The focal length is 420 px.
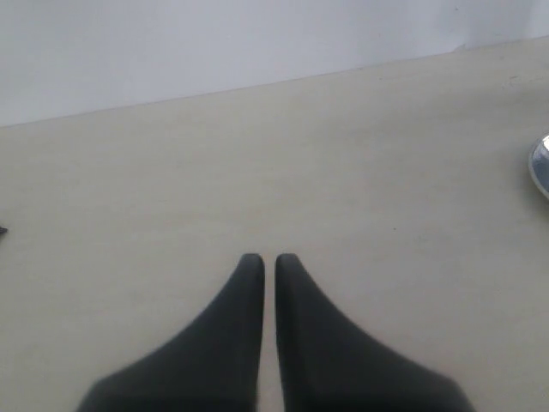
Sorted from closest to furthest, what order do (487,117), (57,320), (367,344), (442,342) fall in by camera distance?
(367,344), (442,342), (57,320), (487,117)

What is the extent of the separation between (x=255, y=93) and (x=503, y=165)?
0.349 m

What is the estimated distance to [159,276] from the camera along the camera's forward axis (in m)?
0.351

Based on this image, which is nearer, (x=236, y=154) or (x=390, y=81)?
(x=236, y=154)

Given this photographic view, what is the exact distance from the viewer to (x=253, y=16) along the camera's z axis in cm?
59.3

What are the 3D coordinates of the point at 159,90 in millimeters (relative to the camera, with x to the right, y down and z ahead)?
(-172, -146, 641)

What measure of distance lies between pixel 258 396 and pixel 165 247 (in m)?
0.161

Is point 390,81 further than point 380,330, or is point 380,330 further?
point 390,81

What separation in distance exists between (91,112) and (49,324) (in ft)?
1.319

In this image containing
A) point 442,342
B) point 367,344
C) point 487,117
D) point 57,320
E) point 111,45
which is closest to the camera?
point 367,344

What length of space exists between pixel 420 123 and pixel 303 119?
14.2 cm

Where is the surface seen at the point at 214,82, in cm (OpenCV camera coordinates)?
(-8.8, -15.9, 64.5)

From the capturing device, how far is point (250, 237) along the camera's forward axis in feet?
1.227

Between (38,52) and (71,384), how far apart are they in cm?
47.4

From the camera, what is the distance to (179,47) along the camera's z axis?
605 mm

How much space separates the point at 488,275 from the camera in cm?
31.1

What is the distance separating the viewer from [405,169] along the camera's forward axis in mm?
425

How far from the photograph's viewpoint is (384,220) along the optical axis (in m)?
0.370

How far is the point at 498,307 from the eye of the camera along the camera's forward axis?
288 mm

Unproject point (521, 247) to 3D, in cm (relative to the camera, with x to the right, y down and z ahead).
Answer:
(19.1, 4.6, 32.7)

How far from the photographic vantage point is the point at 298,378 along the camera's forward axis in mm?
64

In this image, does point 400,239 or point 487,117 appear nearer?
point 400,239

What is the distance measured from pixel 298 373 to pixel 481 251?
30.8cm
